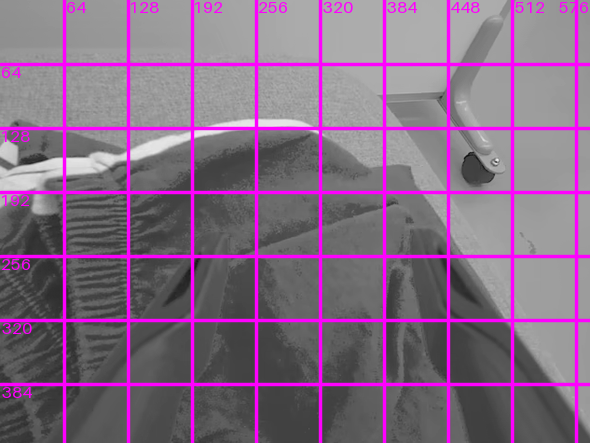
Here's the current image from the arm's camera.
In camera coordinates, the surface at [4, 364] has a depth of 0.14m.
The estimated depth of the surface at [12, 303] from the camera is 0.15m.
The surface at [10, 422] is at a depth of 0.14m.
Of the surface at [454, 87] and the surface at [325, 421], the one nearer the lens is the surface at [325, 421].
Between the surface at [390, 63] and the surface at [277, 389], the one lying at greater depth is the surface at [390, 63].
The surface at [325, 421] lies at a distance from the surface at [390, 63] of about 0.71m.
